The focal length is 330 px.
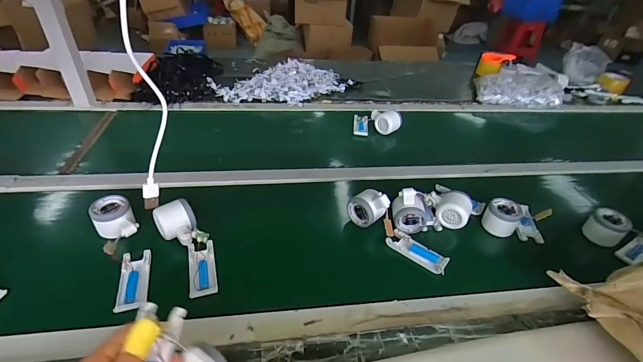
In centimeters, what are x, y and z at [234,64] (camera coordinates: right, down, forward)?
(-32.0, -42.8, 122.5)

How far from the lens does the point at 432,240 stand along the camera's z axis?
0.641 m

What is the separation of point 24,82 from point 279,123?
0.723 m

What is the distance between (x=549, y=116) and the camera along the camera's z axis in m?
1.110

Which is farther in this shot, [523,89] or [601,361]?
[523,89]

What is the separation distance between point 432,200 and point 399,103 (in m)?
0.537

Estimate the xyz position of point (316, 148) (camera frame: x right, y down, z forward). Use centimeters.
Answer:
(-1.3, -8.7, 90.0)

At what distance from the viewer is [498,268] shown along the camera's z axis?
65.8 centimetres

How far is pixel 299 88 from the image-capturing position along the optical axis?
1.042m

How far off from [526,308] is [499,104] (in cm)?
80.5

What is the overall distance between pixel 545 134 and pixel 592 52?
1.307 ft

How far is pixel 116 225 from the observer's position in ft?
1.807

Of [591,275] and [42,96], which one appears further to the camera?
[42,96]

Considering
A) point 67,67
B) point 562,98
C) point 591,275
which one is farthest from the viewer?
point 562,98

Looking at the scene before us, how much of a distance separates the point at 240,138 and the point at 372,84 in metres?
0.558

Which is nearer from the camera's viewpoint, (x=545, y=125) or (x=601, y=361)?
(x=601, y=361)

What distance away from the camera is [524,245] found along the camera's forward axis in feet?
2.067

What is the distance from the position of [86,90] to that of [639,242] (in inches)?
51.56

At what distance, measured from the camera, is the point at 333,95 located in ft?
3.661

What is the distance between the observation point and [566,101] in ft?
3.614

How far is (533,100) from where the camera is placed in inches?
42.40

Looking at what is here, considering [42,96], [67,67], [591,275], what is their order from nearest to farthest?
[591,275] < [67,67] < [42,96]

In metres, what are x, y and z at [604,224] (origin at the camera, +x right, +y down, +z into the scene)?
(0.523, 0.080, 0.615)
